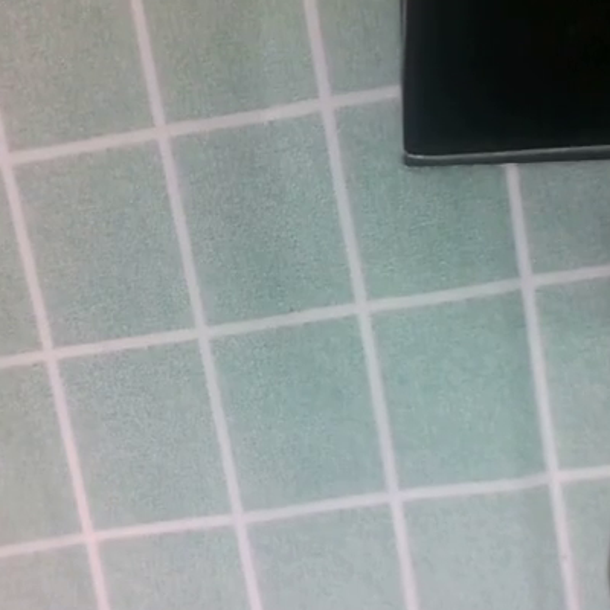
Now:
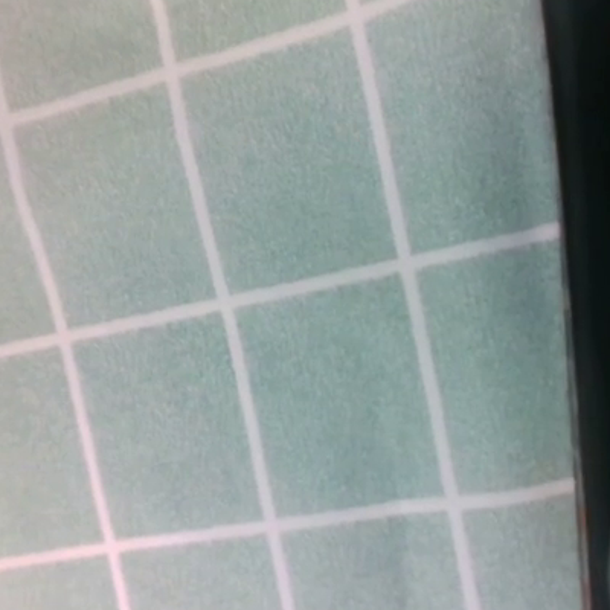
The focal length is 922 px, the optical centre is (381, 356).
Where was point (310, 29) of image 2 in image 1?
out of view
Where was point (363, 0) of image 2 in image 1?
out of view
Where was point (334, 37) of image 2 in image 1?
out of view
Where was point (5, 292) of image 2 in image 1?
out of view
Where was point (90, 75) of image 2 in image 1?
out of view
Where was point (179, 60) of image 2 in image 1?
out of view
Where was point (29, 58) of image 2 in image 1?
out of view
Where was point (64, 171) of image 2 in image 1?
out of view
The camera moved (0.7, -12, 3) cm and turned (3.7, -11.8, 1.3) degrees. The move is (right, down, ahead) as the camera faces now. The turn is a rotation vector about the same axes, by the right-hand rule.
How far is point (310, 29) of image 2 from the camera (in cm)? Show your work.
Match in image 1: out of view, so can't triangulate
Estimated depth ≈ 18.1 cm
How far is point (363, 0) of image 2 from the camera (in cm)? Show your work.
Match in image 1: out of view, so can't triangulate
Estimated depth ≈ 17.8 cm
